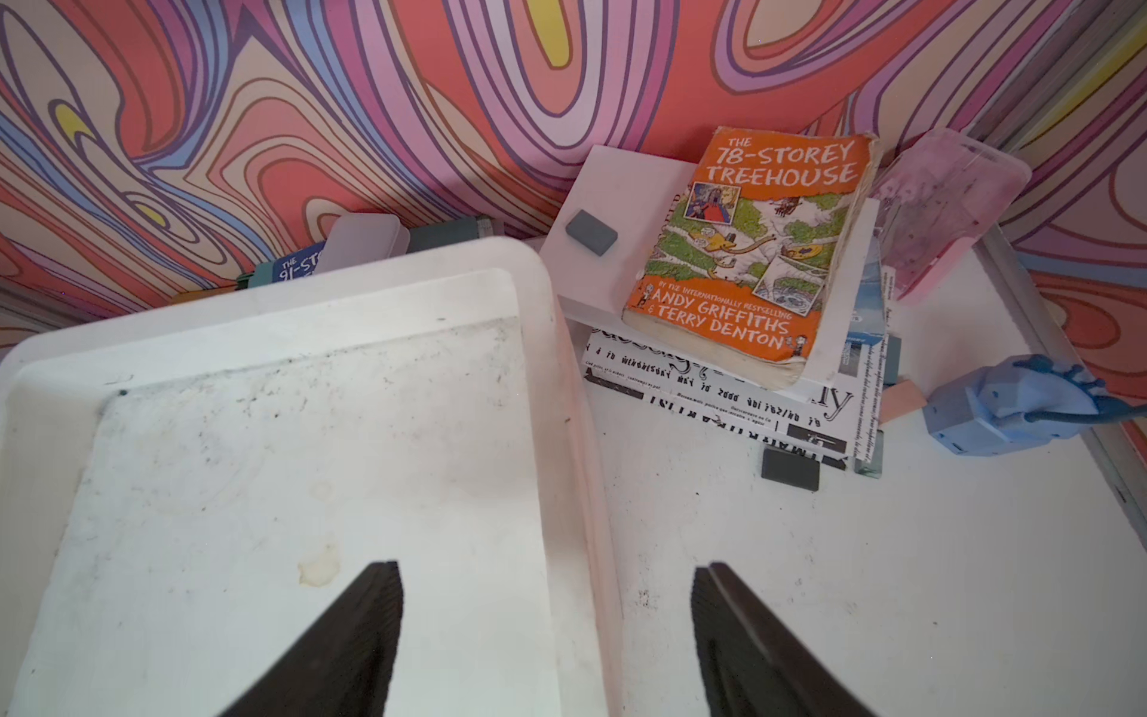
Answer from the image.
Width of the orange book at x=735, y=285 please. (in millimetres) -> 133 millimetres.
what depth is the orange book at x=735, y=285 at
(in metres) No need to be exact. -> 0.30 metres.
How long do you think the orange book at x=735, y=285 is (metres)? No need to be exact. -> 0.20 metres.
